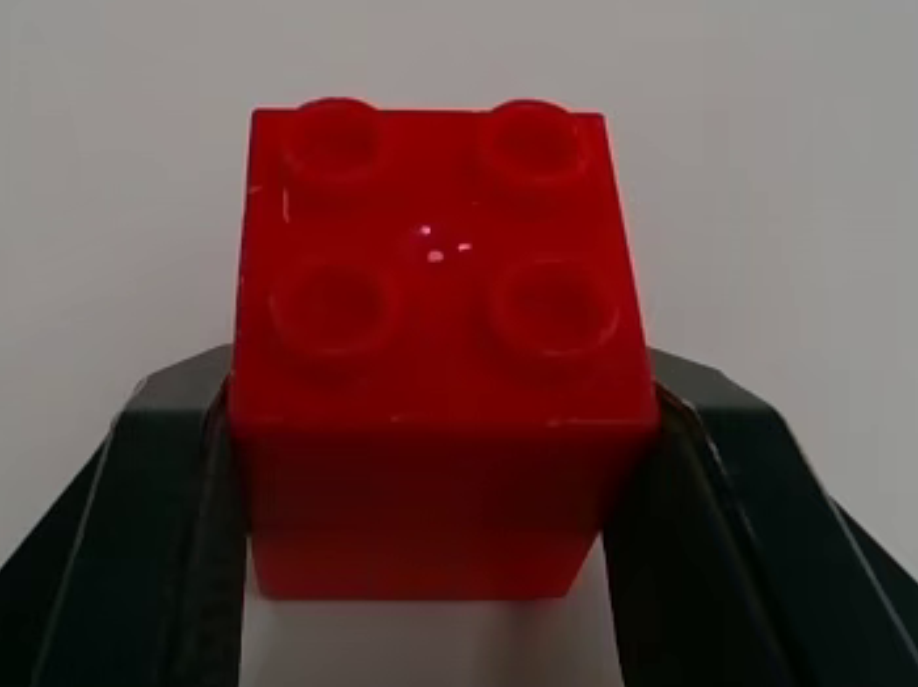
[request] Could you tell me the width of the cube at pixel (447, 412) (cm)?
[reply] Something like 3.0 centimeters.
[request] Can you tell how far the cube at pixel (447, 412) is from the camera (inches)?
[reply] I'd say 2.9 inches.
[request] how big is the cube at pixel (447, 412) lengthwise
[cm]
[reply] 4.4 centimeters, roughly.
